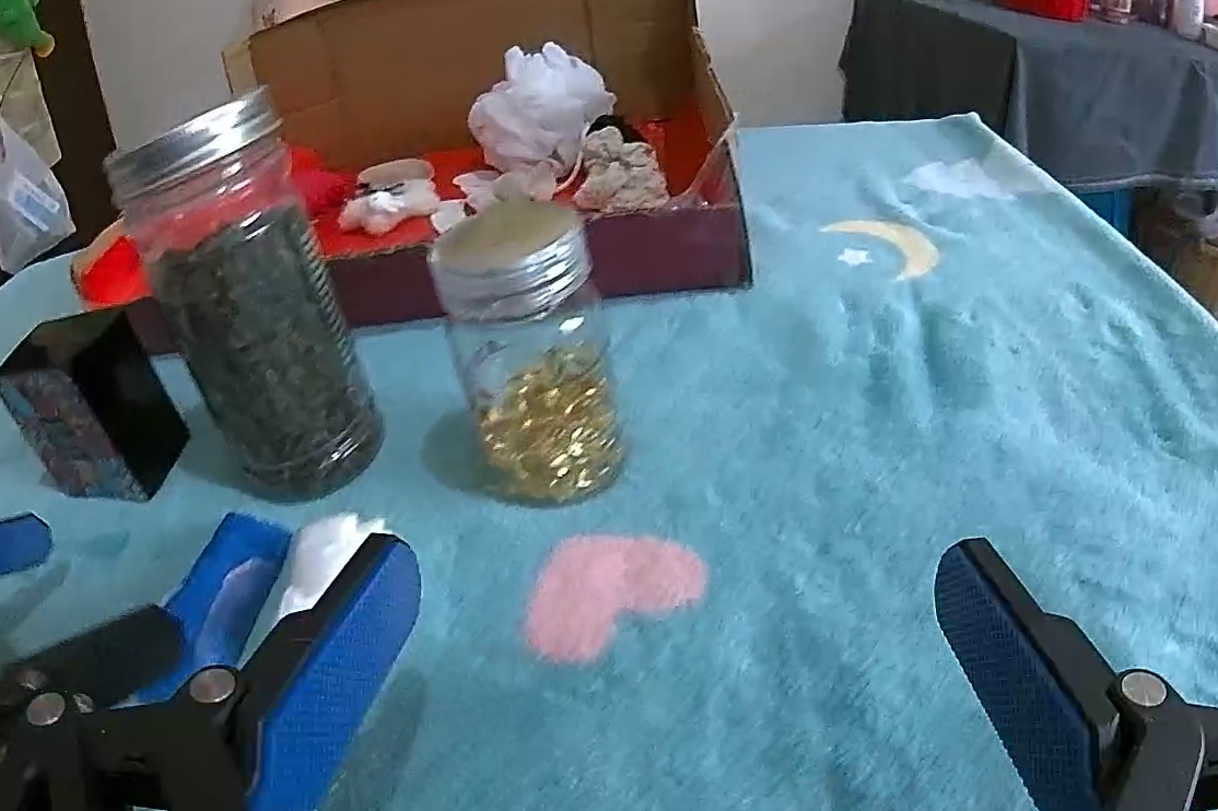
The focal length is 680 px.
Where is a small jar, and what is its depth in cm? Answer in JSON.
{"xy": [512, 272], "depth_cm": 15.5}
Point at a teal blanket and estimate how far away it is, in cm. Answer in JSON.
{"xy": [676, 796], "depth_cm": 11.9}
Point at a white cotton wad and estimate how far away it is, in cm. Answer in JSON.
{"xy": [548, 100], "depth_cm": 38.9}
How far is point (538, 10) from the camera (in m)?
0.438
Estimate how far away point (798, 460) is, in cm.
19.8
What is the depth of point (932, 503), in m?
0.178
